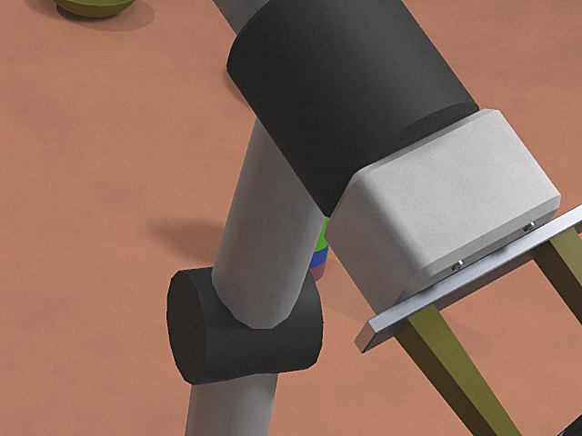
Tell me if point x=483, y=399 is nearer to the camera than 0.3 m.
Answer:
No.
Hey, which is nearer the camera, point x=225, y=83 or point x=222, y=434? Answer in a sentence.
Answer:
Between point x=225, y=83 and point x=222, y=434, the lens is nearest to point x=222, y=434.
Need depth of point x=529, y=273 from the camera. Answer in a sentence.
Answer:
The estimated depth of point x=529, y=273 from the camera is 1.252 m.
